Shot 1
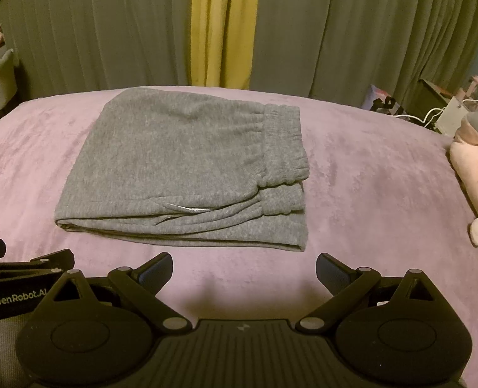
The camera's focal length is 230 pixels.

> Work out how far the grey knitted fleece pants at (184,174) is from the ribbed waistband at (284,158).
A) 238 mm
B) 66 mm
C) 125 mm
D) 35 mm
C
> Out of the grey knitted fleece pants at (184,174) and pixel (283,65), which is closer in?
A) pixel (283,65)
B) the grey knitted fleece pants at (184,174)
B
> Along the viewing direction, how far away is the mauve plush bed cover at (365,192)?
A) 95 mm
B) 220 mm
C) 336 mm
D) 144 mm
C
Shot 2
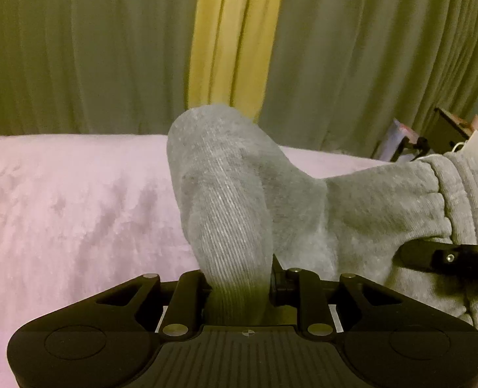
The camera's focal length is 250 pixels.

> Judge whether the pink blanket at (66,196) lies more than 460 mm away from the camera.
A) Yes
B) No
B
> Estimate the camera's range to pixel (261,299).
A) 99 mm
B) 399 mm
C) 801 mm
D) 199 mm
A
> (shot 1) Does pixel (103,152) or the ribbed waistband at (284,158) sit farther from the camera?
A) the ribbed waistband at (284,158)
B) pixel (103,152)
B
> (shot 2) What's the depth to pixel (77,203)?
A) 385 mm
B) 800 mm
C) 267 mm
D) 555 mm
C
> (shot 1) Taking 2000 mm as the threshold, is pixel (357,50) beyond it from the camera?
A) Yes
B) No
B
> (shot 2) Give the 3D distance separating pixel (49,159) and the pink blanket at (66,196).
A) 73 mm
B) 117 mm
B
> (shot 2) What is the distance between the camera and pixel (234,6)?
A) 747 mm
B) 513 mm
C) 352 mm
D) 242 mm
A
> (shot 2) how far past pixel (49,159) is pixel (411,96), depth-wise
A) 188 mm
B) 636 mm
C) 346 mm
B
